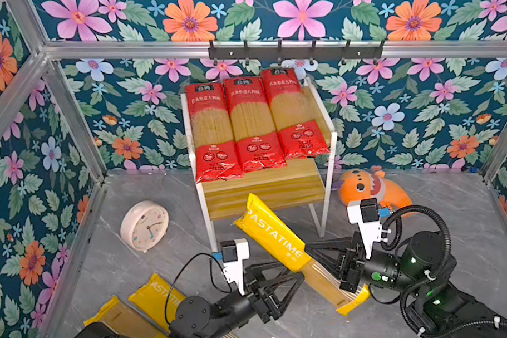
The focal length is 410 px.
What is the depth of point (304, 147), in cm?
78.6
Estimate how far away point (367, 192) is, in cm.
107.3
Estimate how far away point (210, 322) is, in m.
0.63
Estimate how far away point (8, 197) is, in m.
0.87
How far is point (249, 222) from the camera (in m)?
0.74
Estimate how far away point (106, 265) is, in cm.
104.0
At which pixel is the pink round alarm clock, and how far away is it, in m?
(146, 224), 1.015 m
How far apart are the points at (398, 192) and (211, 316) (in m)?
0.69
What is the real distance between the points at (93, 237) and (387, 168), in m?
0.88
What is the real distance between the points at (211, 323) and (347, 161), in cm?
76.5
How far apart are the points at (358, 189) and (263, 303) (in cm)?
50.6
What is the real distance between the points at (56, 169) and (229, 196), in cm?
48.0
